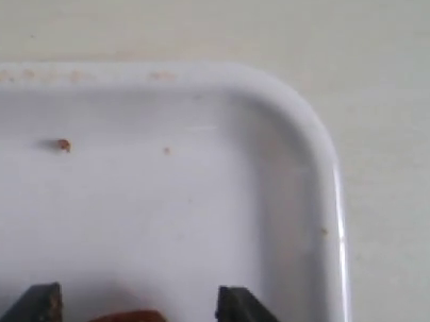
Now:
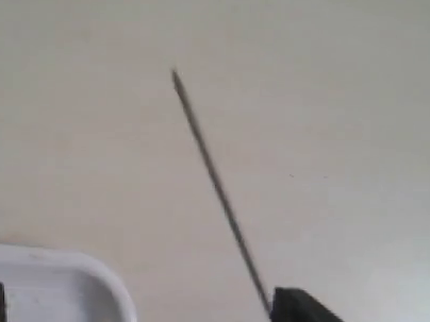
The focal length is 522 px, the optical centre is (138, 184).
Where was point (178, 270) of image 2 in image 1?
[399, 80]
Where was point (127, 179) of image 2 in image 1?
out of view
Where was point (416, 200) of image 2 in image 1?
out of view
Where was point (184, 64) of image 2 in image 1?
out of view
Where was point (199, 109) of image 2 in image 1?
out of view
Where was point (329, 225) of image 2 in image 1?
out of view
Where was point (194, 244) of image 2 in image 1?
[424, 34]
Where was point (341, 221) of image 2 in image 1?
out of view
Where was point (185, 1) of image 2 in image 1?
out of view
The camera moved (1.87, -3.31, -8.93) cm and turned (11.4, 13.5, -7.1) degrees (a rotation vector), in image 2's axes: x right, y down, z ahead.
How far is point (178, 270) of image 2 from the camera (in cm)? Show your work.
In image 1: (399, 80)
Lens distortion: small
With the camera's turn undone = (399, 80) rotated by (-11.4, -13.5, 7.1) degrees = (260, 212)
Shift in x = 260 - 178 = 82 px
Pixels from centre = 260 - 138 = 122 px
Depth = (focal length × move right - pixels from centre × move ahead) / shift = (522 × 1.87 - 122 × (-8.93)) / 82 = (976.14 - (-1089.46)) / 82 = 2065.6 / 82 = 25.2 cm
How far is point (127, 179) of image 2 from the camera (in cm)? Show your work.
In image 1: out of view, so can't triangulate
Depth ≈ 25.6 cm
